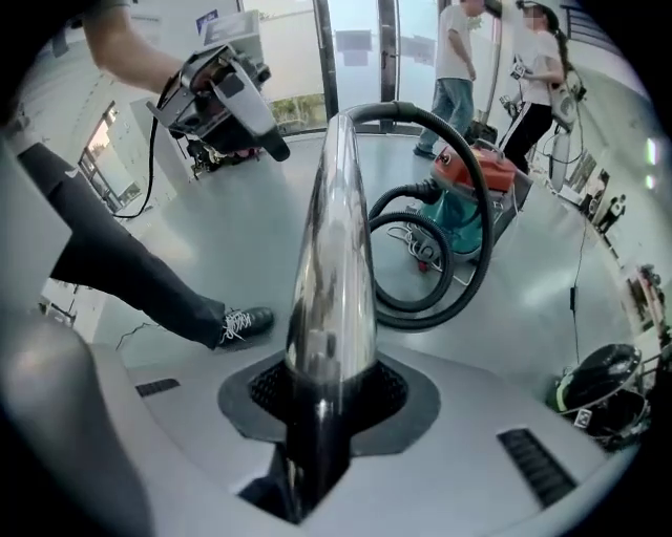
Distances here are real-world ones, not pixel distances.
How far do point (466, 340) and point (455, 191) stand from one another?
1.675 feet

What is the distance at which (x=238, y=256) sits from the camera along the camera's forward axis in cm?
74.7

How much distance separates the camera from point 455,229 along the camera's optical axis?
471 mm

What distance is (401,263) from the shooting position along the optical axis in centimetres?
64.5

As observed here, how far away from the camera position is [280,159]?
183mm

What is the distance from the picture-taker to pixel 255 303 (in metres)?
0.590

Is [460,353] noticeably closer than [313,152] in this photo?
Yes

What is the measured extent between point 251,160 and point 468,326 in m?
2.546

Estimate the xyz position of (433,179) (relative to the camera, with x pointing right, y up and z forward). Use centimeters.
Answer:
(34.8, 28.6, 45.9)

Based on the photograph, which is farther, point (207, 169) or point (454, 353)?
point (207, 169)

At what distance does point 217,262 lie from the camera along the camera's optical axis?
735mm

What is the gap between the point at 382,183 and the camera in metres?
1.055

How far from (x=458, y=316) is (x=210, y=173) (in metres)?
2.971

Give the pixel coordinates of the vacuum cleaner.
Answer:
[483,174]

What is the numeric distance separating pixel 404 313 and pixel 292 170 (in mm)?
1453

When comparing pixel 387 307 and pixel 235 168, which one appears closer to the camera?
pixel 387 307

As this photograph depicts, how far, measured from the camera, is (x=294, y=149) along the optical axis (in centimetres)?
175.6

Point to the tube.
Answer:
(336, 241)

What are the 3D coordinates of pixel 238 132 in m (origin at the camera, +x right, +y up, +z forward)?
(-0.117, 0.163, 0.147)
